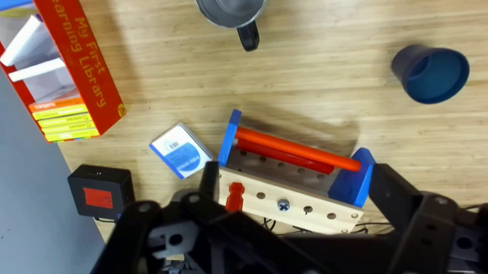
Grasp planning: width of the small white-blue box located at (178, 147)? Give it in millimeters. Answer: Something like 101 millimeters.
